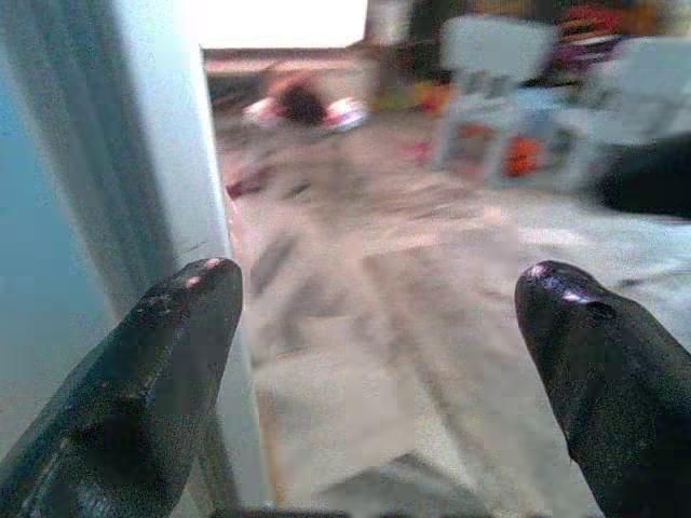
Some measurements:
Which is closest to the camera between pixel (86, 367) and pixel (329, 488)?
pixel (86, 367)
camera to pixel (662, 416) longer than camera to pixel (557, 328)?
no
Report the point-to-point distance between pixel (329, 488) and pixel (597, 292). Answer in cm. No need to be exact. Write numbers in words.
eighty-six centimetres
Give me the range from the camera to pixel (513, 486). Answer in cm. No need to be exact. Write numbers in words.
eighty-four centimetres
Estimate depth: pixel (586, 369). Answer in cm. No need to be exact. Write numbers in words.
seven centimetres
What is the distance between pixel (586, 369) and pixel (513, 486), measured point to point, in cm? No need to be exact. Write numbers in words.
ninety-two centimetres
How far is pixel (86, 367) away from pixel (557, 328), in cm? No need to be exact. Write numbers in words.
eight centimetres
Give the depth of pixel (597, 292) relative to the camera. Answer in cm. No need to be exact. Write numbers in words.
eight centimetres
